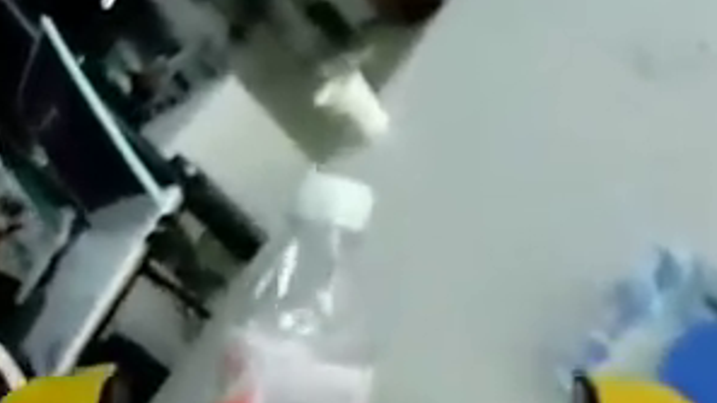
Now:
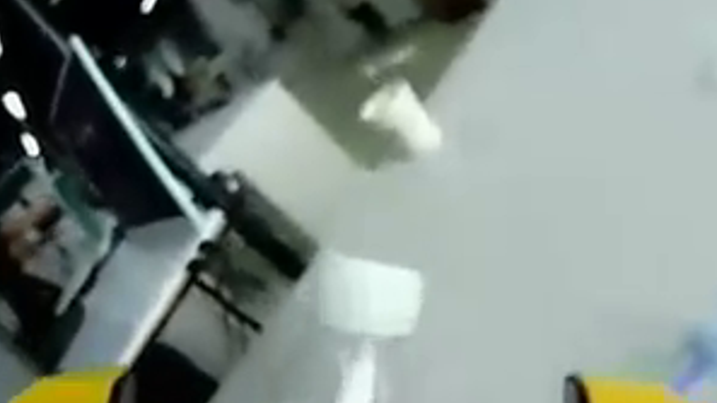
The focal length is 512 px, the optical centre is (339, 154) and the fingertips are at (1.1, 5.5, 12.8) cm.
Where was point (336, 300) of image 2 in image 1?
[308, 198]
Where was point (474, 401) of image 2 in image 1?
[417, 355]
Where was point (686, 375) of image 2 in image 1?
[615, 324]
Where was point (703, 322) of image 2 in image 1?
[630, 273]
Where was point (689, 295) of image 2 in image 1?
[619, 253]
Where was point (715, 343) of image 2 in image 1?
[642, 293]
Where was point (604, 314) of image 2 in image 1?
[538, 276]
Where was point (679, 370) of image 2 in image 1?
[607, 320]
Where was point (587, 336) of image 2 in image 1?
[523, 295]
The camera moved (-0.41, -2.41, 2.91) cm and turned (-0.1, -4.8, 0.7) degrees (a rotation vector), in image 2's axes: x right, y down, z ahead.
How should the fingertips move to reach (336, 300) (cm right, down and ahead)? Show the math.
Match in image 1: (308, 198)
Lens distortion: small
Without the rotation = (308, 198) rotated by (0.1, 4.8, -0.7) degrees = (351, 197)
Parallax in y = 197 − 300 = -103 px
Pixels from centre = 197 − 154 = 43 px
Depth = (focal length × move down − pixels from centre × move ahead) / parallax = (512 × (-2.41) − 43 × 2.91) / (-103) = (-1233.92 − 125.13) / (-103) = -1359.05 / (-103) = 13.2 cm
Right of the camera = (x − centre x) × depth / focal length = (336 − 339) × 13.2 / 512 = -0.1 cm
Down from the camera = (y − centre y) × depth / focal length = (300 − 154) × 13.2 / 512 = 3.8 cm
From the fingertips = (right, down, depth) − fingertips = (-0.1, 3.8, 13.2) − (1.1, 5.5, 12.8) = (-1.2, -1.7, 0.4) cm
Between the fingers? maybe
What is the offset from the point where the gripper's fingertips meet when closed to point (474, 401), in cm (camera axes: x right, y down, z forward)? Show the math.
Match in image 1: (417, 355)
Lens distortion: too large to triangulate
Depth by eye ≈ 31.6 cm
Right of the camera ≈ 9.3 cm
Down from the camera ≈ 17.2 cm
From the fingertips = (right, down, depth) − fingertips = (9.3, 17.2, 31.6) − (1.1, 5.5, 12.8) = (8.2, 11.7, 18.8) cm
Between the fingers? no
